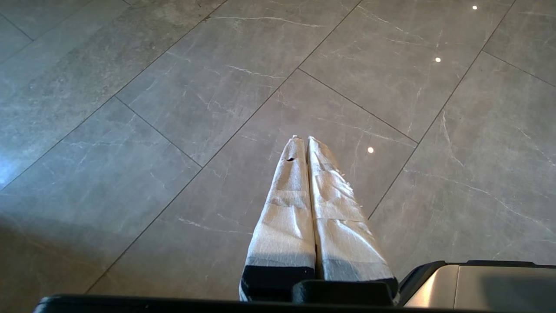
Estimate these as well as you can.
<question>Is the spot at x=146, y=291 more than 39 centimetres from where the picture was taken? Write 1 for yes and 0 for no.</question>
<answer>1</answer>
<question>Quick sanity check: the spot at x=461, y=140 more than 150 centimetres out from the camera? Write 1 for yes and 0 for no.</question>
<answer>0</answer>
<question>The spot at x=361, y=179 — depth (centimeters)? Digits only.</question>
<answer>71.8</answer>
<question>the spot at x=24, y=79 vs the spot at x=445, y=145, which is further away</question>
<answer>spot at x=24, y=79</answer>
<question>Let me check the distance from the spot at x=186, y=260 to the spot at x=361, y=179. Answer in centimeters. Digits only.</question>
<answer>46.7</answer>
<question>Give me the depth of the spot at x=186, y=260. Answer in centimeters. Digits only.</question>
<answer>65.4</answer>
<question>Work out how far the spot at x=35, y=243 is from the camera's viewpoint. Answer in centimeters. Digits only.</question>
<answer>67.8</answer>
